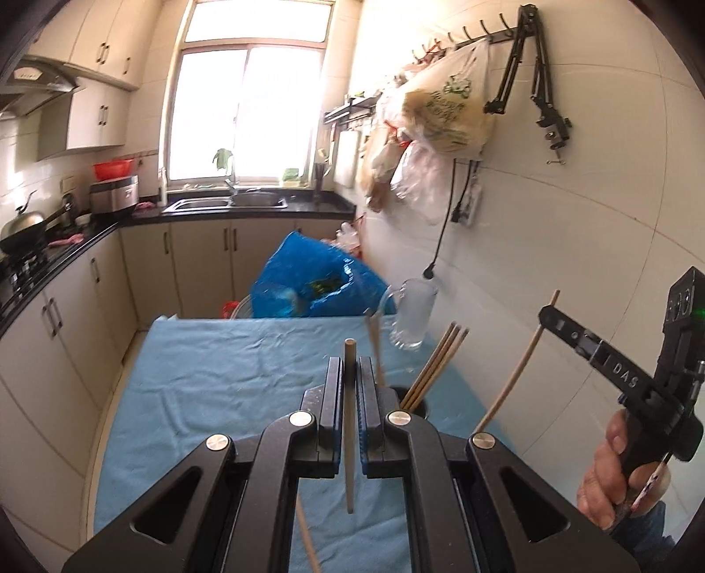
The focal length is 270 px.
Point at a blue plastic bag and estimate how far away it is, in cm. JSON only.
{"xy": [285, 289], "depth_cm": 87.5}
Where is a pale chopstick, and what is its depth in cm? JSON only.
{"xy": [451, 353], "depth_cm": 35.8}
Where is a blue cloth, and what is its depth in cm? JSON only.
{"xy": [202, 378], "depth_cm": 44.4}
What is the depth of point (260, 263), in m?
1.519
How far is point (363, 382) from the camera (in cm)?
10.1
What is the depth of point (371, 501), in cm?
29.9
